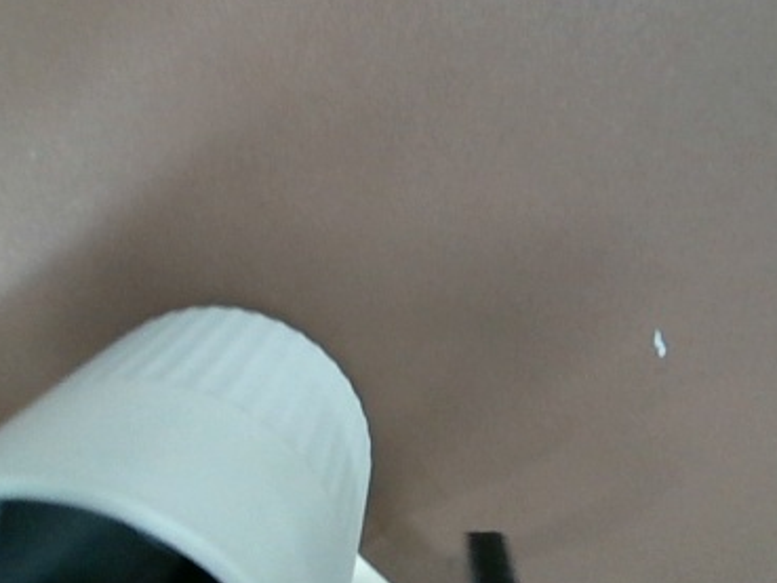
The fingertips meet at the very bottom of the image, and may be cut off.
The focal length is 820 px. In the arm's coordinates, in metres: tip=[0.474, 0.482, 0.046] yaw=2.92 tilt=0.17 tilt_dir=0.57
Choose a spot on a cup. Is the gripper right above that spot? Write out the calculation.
Cup: at (207, 443)
Spot straight below the gripper: (347, 573)
Gap right in the picture ≈ -0.019 m
Gap up in the picture ≈ 0.038 m
Picture right, in the arm's axes = (cos(yaw), sin(yaw)) = (cos(2.92), sin(2.92)) = (-0.976, 0.220)
Picture up, in the arm's axes = (-sin(yaw), cos(yaw)) = (-0.220, -0.976)
Move = gap right * picture right + gap up * picture up = -0.019 * (-0.976, 0.220) + 0.038 * (-0.220, -0.976) = (0.010, -0.041) m
Target = tip + move = (0.474, 0.482) + (0.010, -0.041) = (0.484, 0.441) m
Length of the move = sqrt(0.010^2 + (-0.041)^2) = 0.042 m
Lined up (within 0.02 m)? 0.042 >= 0.02, so no
